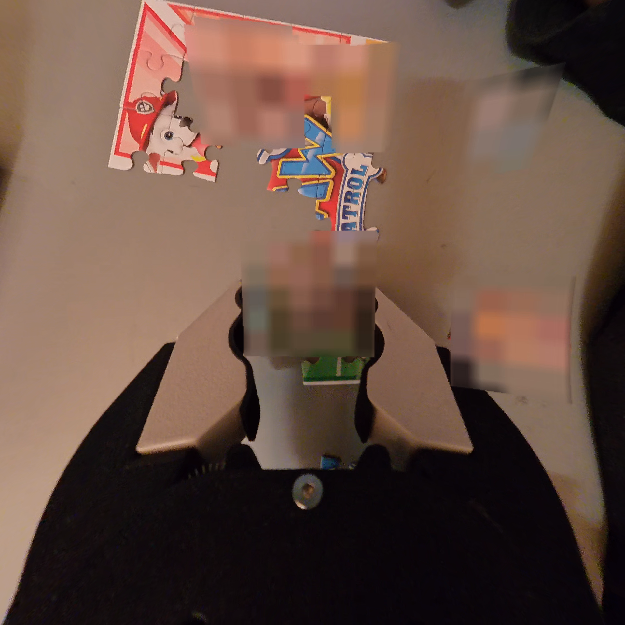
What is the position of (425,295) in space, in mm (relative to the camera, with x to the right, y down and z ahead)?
(73, -11, 168)

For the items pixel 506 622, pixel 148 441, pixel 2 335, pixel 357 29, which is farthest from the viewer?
pixel 357 29

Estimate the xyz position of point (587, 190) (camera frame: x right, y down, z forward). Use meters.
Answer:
(0.186, -0.082, 0.177)

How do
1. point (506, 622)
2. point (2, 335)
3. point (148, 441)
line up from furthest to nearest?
point (2, 335) > point (148, 441) > point (506, 622)

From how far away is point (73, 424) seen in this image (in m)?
0.153

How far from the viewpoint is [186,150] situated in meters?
0.168

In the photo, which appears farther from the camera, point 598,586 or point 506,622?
point 598,586

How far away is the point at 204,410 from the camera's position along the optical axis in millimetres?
69

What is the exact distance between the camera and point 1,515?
5.81 inches

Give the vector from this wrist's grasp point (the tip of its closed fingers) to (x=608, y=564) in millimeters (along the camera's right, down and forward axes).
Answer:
(179, 167, 6)

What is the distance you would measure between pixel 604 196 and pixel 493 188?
0.077m

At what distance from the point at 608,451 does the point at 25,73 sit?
0.429 meters

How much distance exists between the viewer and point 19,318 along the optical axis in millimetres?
156

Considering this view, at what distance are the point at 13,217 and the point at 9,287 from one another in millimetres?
43

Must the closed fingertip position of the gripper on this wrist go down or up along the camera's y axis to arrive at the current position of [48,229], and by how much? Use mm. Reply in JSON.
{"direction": "up", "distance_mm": 36}

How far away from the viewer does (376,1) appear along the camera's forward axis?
18.1cm

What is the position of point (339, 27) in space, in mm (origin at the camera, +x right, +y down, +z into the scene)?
(18, -194, 178)

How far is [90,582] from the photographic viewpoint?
0.130 feet

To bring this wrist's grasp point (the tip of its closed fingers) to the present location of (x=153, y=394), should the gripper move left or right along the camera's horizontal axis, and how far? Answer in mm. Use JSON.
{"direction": "left", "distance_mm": 45}

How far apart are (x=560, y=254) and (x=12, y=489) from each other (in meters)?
0.362

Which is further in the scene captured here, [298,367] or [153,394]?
[298,367]

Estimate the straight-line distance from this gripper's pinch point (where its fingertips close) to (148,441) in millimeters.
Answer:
108

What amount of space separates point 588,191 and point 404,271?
0.457ft

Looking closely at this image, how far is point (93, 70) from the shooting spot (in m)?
0.169

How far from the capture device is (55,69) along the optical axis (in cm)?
16.8

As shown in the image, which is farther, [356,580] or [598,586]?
[598,586]

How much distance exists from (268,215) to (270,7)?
0.474ft
